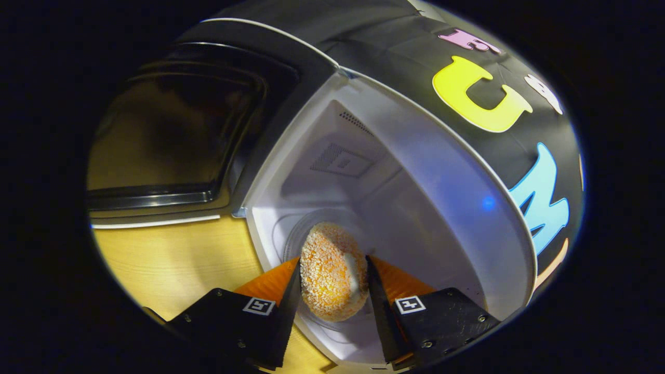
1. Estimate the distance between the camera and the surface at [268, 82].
~8.7 cm.
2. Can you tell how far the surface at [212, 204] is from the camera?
~15.7 cm.
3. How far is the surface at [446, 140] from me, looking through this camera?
~6.3 cm.
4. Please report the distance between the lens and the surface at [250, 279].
~16.9 cm.
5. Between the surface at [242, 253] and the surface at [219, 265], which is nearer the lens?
The surface at [219, 265].
